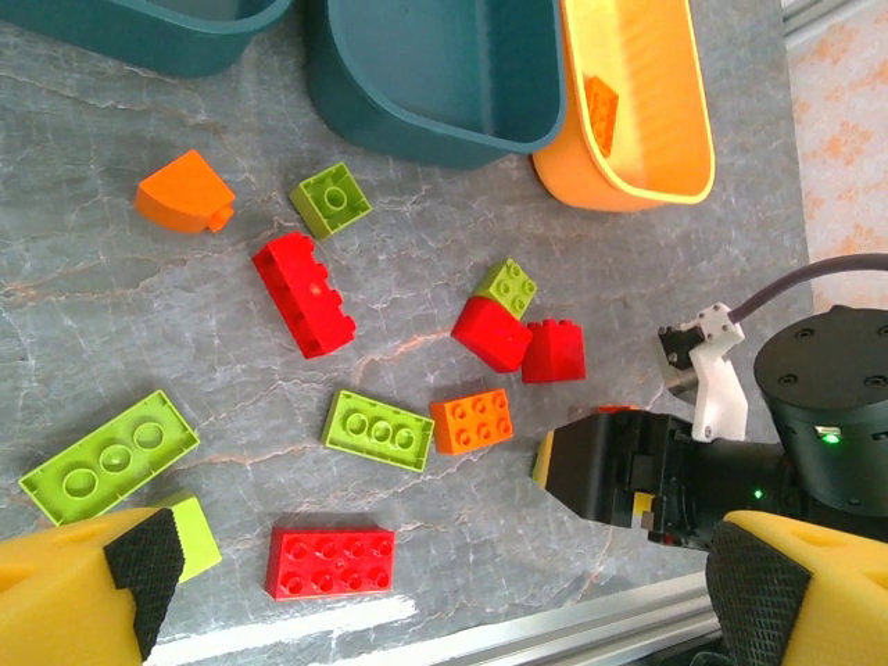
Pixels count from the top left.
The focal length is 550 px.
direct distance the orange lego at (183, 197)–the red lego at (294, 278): 62 mm
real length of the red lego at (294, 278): 62 mm
